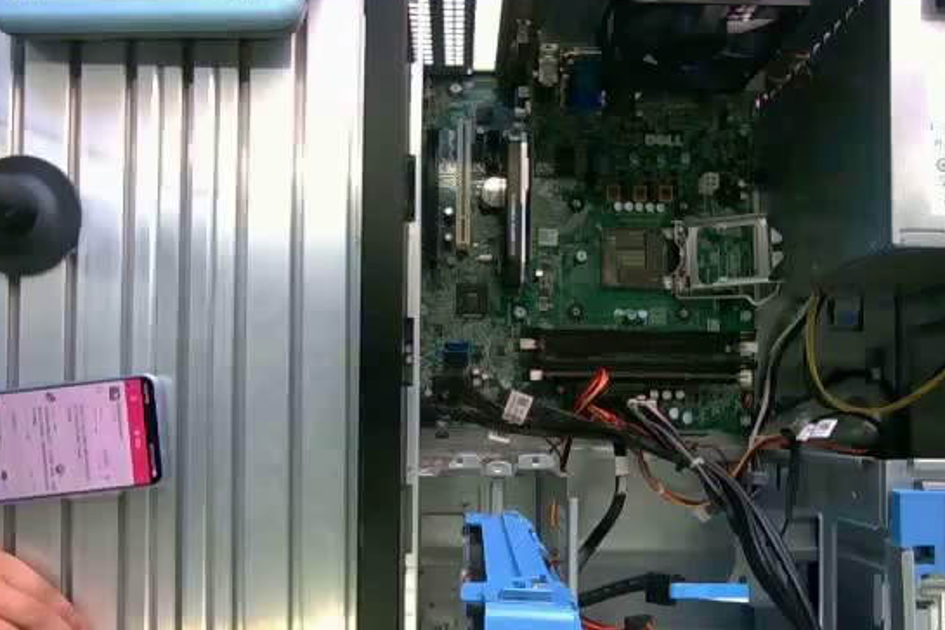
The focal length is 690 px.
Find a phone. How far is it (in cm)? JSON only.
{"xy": [73, 438], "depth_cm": 46.6}
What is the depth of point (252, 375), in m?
0.480
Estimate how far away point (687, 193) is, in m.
0.476
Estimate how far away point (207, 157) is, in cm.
48.2
